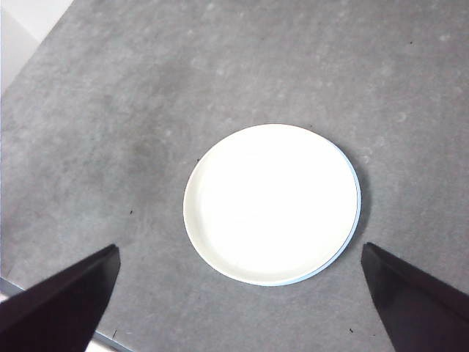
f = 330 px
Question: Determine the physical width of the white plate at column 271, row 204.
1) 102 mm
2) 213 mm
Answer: 2) 213 mm

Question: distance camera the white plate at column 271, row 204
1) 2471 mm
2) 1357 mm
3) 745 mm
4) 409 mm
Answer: 4) 409 mm

